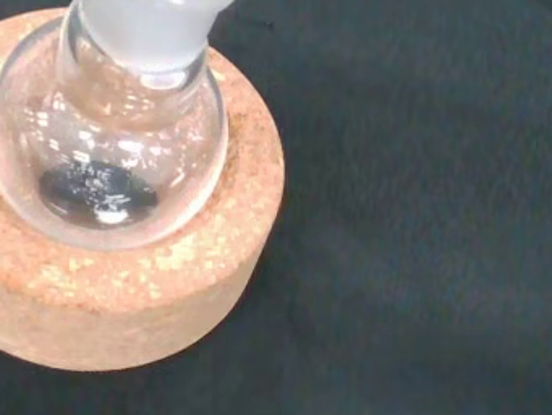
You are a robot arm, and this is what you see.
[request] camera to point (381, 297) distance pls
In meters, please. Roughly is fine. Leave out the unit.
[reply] 0.24
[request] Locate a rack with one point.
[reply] no rack visible
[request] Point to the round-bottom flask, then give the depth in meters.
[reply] (106, 119), 0.18m
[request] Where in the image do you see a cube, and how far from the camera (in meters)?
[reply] can't see any cube
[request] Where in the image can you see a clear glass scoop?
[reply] can't see any clear glass scoop
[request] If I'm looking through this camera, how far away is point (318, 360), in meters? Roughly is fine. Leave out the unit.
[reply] 0.23
